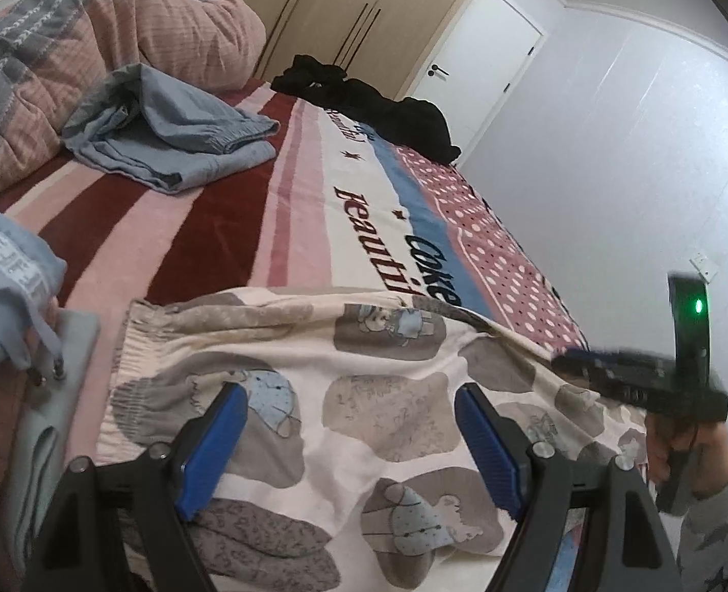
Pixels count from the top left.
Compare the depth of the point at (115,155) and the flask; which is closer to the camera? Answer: The camera can't see the flask from here.
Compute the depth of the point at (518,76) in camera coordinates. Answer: 81.3 inches
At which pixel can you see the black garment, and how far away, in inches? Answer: (380,99), 35.0 inches
